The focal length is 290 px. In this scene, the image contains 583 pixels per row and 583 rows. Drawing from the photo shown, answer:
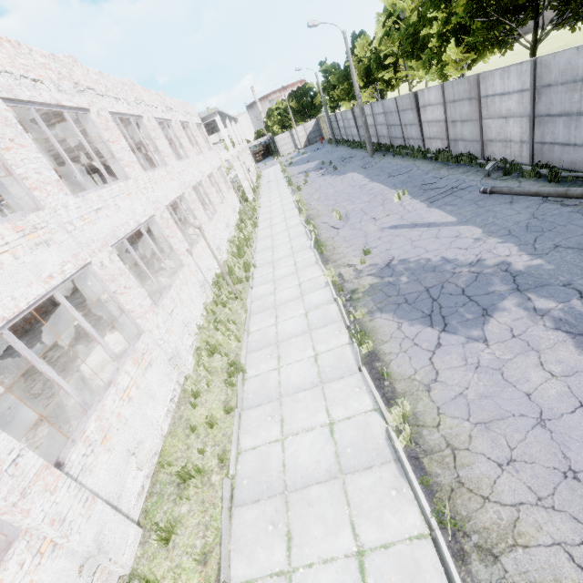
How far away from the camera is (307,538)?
4293 mm

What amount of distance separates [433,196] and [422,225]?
2785mm

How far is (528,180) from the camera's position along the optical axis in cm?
1098

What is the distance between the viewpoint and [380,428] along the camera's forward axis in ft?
17.2

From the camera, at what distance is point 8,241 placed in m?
5.08

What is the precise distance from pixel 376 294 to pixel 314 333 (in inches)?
86.7

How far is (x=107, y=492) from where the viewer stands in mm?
5145

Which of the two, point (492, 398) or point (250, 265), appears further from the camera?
point (250, 265)

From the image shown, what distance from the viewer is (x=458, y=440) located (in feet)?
15.2

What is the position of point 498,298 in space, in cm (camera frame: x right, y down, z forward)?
(480, 16, 675)

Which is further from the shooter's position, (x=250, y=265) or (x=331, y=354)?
(x=250, y=265)

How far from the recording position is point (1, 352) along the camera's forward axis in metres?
13.5

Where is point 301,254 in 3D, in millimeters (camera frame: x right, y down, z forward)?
(433, -1672, 13211)

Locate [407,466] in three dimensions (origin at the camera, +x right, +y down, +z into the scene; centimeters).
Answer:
(177, 268, 445)

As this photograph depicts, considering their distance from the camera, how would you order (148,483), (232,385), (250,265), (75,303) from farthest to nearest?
(75,303)
(250,265)
(232,385)
(148,483)

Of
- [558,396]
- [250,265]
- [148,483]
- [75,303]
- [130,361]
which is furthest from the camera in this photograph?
[75,303]

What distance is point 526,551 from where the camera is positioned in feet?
11.2

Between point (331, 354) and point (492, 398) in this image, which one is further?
point (331, 354)

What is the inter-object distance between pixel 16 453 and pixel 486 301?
353 inches

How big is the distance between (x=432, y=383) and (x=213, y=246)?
1309 centimetres

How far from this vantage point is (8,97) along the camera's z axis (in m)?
6.23

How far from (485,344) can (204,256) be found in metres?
11.8

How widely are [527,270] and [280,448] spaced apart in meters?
7.16
